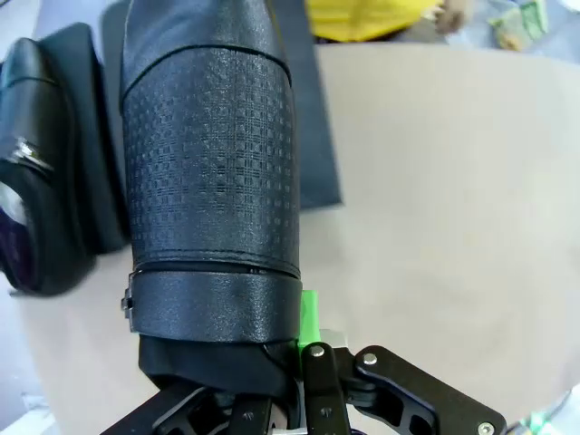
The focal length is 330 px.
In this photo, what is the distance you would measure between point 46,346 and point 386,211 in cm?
51.6

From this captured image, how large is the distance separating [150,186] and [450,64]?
0.46 metres

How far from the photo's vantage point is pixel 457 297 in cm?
38.5

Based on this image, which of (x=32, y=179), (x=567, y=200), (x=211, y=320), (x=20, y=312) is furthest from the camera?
(x=567, y=200)

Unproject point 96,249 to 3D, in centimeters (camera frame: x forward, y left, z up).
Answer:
(29.8, 20.0, -2.7)

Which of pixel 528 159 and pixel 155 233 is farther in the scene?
pixel 528 159

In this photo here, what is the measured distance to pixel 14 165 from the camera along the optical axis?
199 mm

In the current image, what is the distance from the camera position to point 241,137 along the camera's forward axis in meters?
0.10

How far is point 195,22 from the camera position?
0.10 m

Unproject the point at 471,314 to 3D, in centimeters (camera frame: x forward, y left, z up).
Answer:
(38.5, -24.3, -12.4)

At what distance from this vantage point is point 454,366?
15.07 inches

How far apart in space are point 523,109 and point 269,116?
48.9 centimetres

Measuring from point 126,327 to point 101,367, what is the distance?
8.0 centimetres

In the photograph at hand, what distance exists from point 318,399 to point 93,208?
0.31 m

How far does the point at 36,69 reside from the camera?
0.23 metres

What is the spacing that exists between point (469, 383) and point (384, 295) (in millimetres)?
201

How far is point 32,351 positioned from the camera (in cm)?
36.6

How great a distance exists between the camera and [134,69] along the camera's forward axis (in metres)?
0.10

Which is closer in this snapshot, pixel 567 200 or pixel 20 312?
pixel 20 312

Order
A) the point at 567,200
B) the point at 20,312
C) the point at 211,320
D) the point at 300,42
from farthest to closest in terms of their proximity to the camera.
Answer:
the point at 567,200, the point at 20,312, the point at 300,42, the point at 211,320

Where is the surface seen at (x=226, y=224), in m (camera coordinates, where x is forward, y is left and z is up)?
(0.096, 0.019, 0.000)

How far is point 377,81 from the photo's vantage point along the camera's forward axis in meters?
0.39
